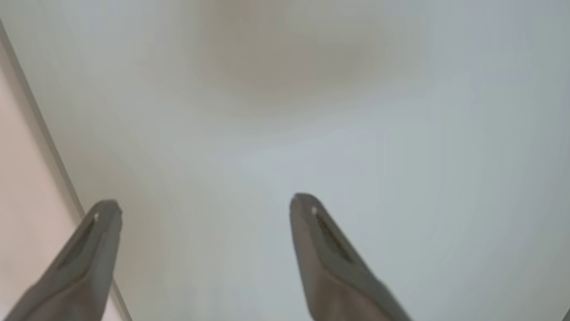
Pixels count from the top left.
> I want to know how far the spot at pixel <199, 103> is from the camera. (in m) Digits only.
0.252
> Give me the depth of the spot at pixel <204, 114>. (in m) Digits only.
0.258
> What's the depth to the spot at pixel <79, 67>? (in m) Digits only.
0.227
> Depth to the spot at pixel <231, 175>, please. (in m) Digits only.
0.289
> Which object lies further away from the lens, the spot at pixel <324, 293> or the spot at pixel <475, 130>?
spot at pixel <475, 130>
